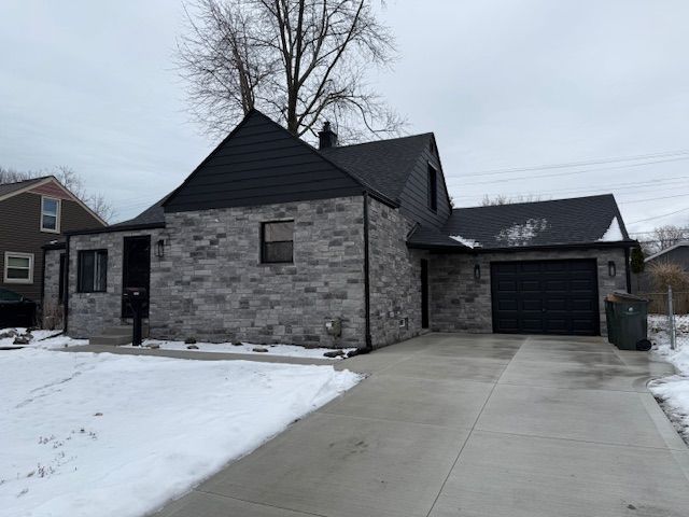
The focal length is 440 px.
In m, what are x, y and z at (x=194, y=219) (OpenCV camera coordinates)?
(-3.89, -1.02, 11.44)

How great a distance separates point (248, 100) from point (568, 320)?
1633cm

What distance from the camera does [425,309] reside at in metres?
13.8

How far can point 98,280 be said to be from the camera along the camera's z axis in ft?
43.4

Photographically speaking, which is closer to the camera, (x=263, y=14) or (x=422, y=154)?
(x=422, y=154)

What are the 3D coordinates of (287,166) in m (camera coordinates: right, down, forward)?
(-1.35, -2.19, 10.52)

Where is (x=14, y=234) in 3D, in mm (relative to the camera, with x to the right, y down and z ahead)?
(-14694, -1079, 19656)

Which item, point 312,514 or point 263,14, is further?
point 263,14

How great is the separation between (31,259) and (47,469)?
797 inches

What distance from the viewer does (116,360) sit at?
8461 mm

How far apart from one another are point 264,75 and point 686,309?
19279mm

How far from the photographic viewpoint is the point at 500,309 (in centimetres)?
1318

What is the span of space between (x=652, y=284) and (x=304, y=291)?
56.7 feet

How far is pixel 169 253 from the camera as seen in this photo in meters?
11.6

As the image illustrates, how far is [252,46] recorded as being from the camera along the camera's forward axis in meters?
19.6

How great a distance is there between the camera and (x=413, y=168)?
12.9 m

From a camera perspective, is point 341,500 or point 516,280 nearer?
point 341,500

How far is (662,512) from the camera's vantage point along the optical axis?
2781 millimetres

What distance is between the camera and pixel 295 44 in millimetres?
19938

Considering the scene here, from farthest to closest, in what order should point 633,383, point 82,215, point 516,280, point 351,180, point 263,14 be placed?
point 82,215 > point 263,14 > point 516,280 > point 351,180 > point 633,383

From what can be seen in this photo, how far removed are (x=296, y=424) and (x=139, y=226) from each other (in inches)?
380

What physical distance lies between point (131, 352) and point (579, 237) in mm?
11794

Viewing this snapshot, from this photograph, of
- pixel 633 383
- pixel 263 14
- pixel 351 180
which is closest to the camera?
pixel 633 383
